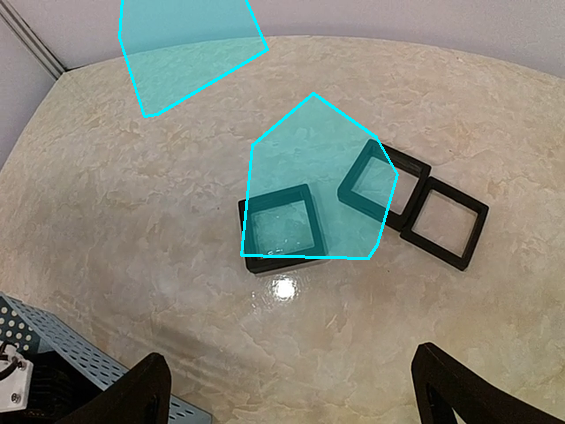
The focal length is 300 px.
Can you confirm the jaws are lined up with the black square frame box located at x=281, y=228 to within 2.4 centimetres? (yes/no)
No
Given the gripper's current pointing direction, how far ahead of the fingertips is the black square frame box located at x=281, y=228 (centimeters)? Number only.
19.2
